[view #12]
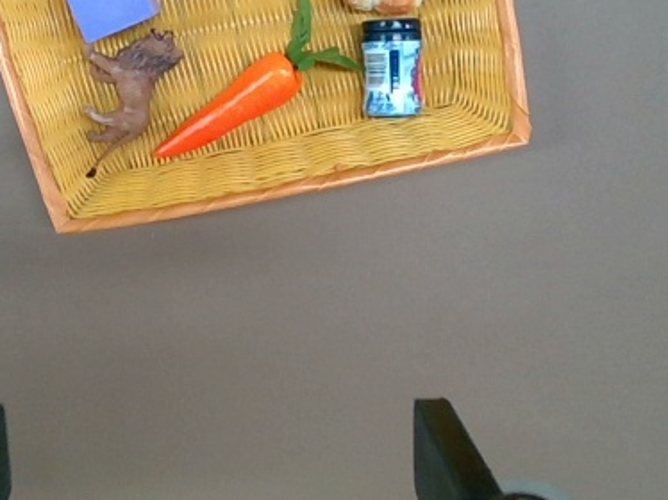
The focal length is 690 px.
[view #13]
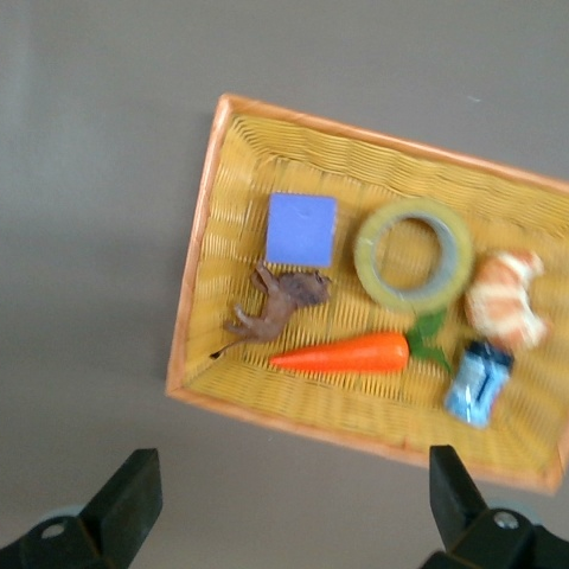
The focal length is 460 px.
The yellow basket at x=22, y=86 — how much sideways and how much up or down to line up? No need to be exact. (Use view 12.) left by 168 millimeters and up by 73 millimeters
